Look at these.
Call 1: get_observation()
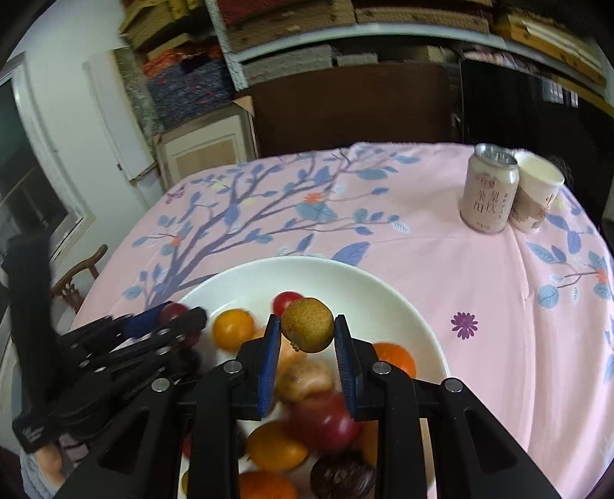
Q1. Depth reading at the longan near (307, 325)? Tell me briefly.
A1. Somewhere near 4.3 inches.

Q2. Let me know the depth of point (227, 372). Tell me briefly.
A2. Its depth is about 2.8 inches.

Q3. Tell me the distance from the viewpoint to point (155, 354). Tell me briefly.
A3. I'd estimate 4.1 inches.

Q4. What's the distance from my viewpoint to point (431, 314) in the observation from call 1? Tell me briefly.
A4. Somewhere near 7.3 inches.

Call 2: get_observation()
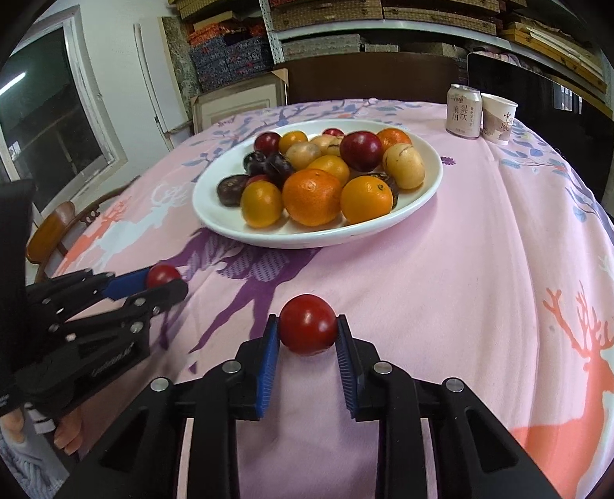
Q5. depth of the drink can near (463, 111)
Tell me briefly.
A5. Approximately 11.4 inches.

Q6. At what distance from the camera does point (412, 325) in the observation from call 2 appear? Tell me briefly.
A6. Somewhere near 5.1 inches.

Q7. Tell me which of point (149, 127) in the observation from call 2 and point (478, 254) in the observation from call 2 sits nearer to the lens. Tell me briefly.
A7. Going with point (478, 254) in the observation from call 2.

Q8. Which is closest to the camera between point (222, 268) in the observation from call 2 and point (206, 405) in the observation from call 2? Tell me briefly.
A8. It's point (206, 405) in the observation from call 2.

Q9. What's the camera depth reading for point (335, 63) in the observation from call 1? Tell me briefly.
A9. Maybe 30.6 inches.

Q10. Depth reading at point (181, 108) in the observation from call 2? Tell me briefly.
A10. It's roughly 47.1 inches from the lens.

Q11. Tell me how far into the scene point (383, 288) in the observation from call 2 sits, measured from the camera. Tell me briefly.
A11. Close to 6.1 inches.

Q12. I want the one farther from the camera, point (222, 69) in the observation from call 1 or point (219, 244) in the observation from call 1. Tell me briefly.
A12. It's point (222, 69) in the observation from call 1.

